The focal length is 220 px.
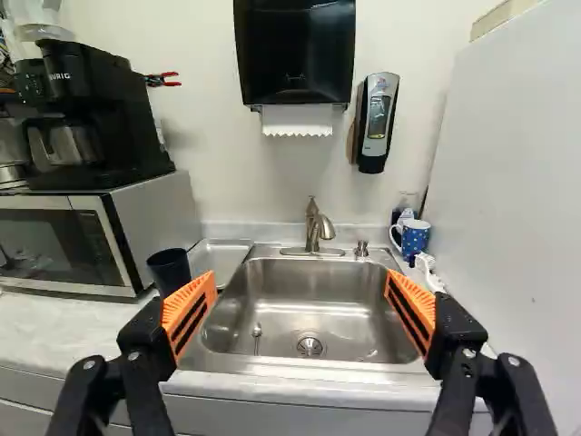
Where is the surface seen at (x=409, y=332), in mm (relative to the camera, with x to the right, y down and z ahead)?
(73, 69, 143)

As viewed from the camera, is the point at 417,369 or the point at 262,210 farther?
the point at 262,210

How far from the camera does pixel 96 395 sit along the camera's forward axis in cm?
9.8

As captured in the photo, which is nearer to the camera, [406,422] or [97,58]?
[406,422]

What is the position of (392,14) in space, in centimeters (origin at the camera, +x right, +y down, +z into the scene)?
(28.0, -64.3, 63.6)

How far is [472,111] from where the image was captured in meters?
0.561

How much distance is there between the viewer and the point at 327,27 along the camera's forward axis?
500 mm

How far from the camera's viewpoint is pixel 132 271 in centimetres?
58.3

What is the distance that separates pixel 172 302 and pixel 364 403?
1.429 feet

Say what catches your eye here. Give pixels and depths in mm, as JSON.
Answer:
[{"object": "cup", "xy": [170, 275], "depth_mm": 520}, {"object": "tray", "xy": [221, 259], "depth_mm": 837}, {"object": "mug", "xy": [415, 238], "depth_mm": 747}]

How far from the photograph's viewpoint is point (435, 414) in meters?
0.081

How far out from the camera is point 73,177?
584mm

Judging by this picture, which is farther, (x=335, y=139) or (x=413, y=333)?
(x=335, y=139)

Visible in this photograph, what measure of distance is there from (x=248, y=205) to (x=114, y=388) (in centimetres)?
85.7

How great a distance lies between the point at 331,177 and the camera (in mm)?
861

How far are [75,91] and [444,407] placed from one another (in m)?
0.759

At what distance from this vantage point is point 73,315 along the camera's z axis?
1.893 ft

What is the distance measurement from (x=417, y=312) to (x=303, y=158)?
0.780 metres
